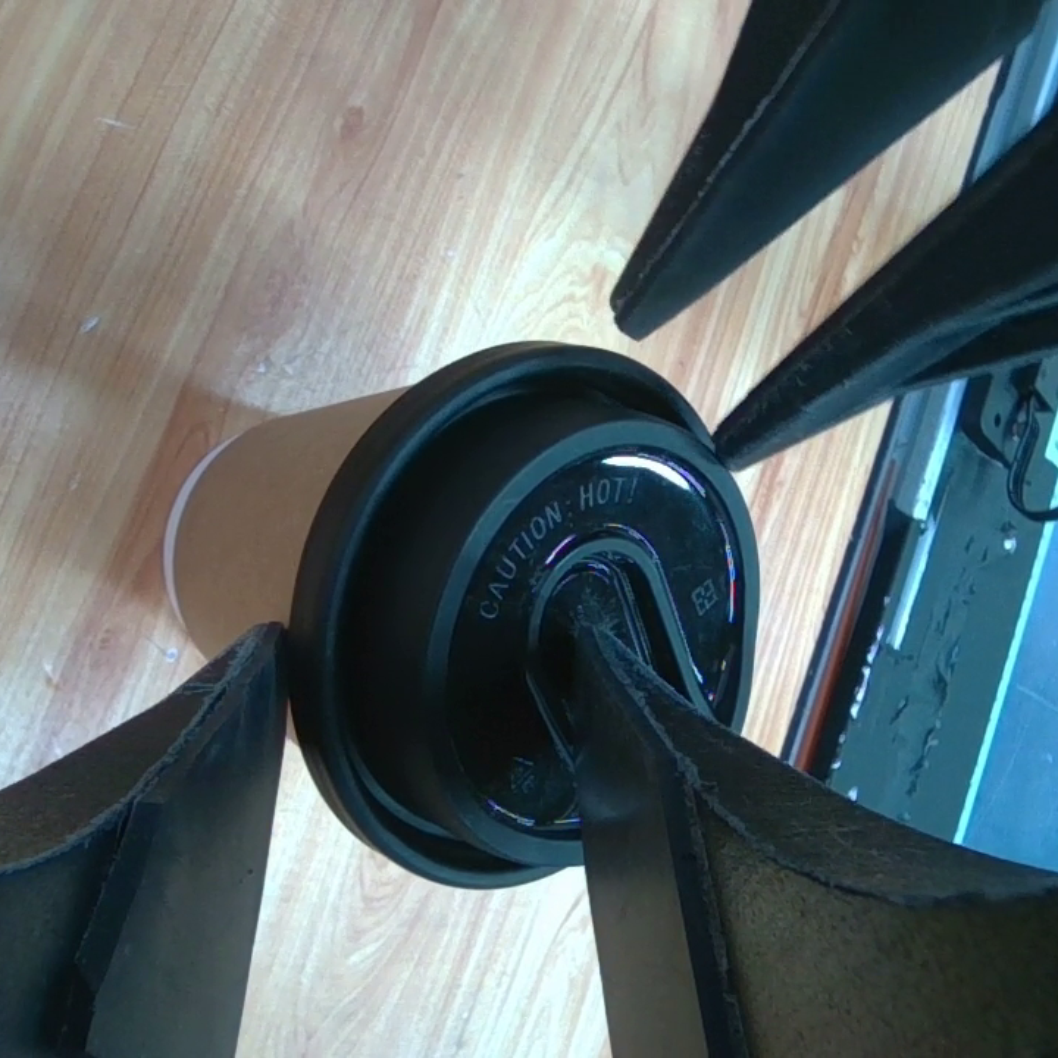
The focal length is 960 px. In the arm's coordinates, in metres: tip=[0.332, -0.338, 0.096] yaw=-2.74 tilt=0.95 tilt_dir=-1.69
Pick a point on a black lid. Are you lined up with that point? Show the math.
Black lid: pixel (532, 472)
Where the gripper would land, going straight down: (427, 659)
Gap right in the picture ≈ 0.004 m
Gap up in the picture ≈ 0.029 m
Picture right, in the arm's axes = (cos(yaw), sin(yaw)) = (cos(-2.74), sin(-2.74)) = (-0.920, -0.391)
Picture up, in the arm's axes = (-sin(yaw), cos(yaw)) = (0.391, -0.920)
Move = gap right × picture right + gap up × picture up = 0.004 × (-0.920, -0.391) + 0.029 × (0.391, -0.920) = (0.008, -0.028) m
Target = tip + move = (0.332, -0.338) + (0.008, -0.028) = (0.340, -0.366) m
Distance to move = √(0.008² + (-0.028)²) = 0.029 m
Lined up (within 0.02 m)? 0.029 ≥ 0.02, so no
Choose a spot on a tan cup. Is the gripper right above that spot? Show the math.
Tan cup: pixel (252, 490)
Where the gripper would land, going straight down: (427, 659)
Gap right in the picture ≈ -0.009 m
Gap up in the picture ≈ 0.025 m
Picture right, in the arm's axes = (cos(yaw), sin(yaw)) = (cos(-2.74), sin(-2.74)) = (-0.920, -0.391)
Picture up, in the arm's axes = (-sin(yaw), cos(yaw)) = (0.391, -0.920)
Move = gap right × picture right + gap up × picture up = -0.009 × (-0.920, -0.391) + 0.025 × (0.391, -0.920) = (0.018, -0.019) m
Target = tip + move = (0.332, -0.338) + (0.018, -0.019) = (0.350, -0.357) m
Distance to move = √(0.018² + (-0.019)²) = 0.026 m
Lined up (within 0.02 m)? 0.026 ≥ 0.02, so no
